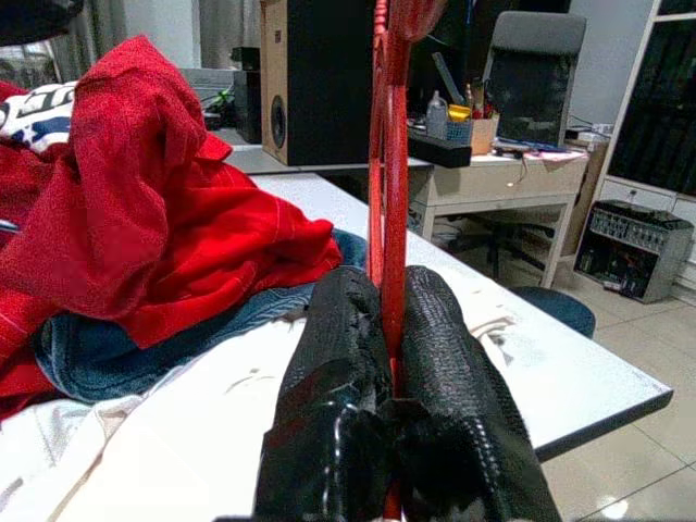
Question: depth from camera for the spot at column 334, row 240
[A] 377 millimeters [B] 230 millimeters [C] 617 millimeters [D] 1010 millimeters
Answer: A

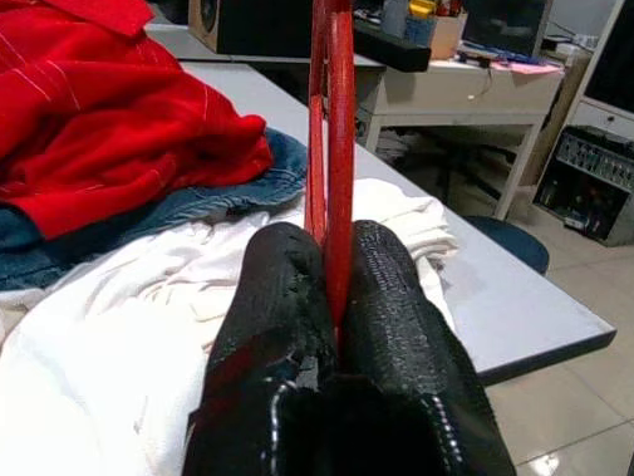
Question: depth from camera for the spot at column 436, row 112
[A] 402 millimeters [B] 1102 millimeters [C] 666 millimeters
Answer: B

